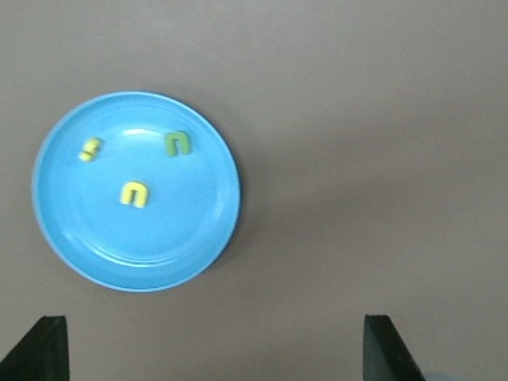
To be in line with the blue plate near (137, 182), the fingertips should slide 10.0 centimeters to the left.
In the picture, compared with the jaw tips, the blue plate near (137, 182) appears higher.
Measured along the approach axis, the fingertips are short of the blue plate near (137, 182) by 32.9 centimeters.
